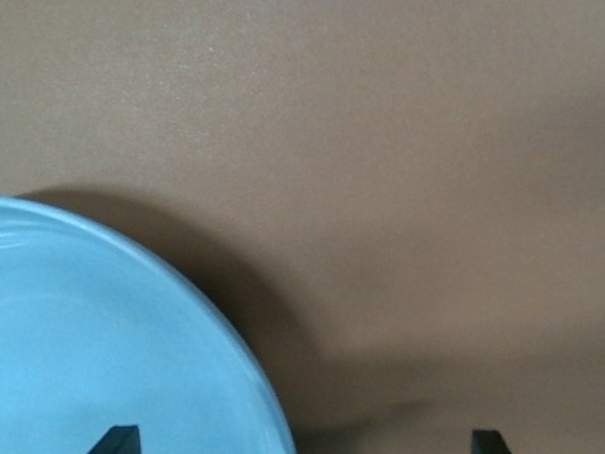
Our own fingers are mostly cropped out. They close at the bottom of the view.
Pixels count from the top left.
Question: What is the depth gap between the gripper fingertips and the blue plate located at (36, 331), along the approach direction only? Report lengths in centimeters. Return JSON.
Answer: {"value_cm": 4.3}

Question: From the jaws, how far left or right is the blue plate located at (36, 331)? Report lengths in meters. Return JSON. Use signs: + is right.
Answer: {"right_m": -0.103}

